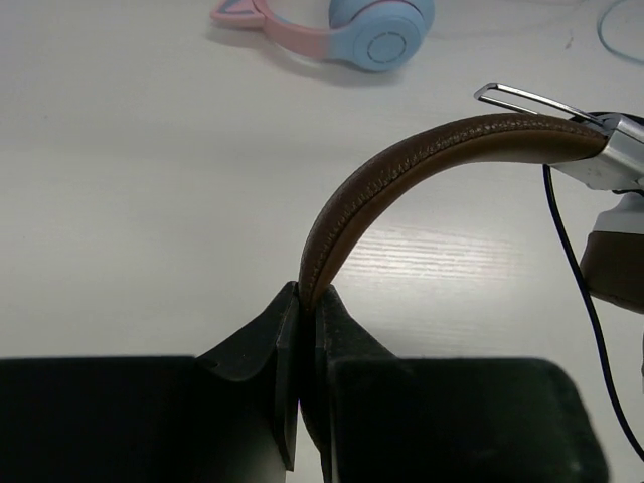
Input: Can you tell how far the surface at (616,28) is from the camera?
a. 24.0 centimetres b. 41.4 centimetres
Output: b
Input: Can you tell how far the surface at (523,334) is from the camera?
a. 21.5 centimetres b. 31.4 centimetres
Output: b
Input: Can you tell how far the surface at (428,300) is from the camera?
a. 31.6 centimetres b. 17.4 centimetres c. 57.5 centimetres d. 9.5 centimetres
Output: a
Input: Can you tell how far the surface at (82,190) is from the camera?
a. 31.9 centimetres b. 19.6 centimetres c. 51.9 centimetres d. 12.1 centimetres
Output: a
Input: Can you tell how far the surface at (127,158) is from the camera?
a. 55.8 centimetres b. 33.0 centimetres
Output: b
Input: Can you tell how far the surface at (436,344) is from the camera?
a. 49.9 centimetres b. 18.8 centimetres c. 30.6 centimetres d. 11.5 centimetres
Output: c
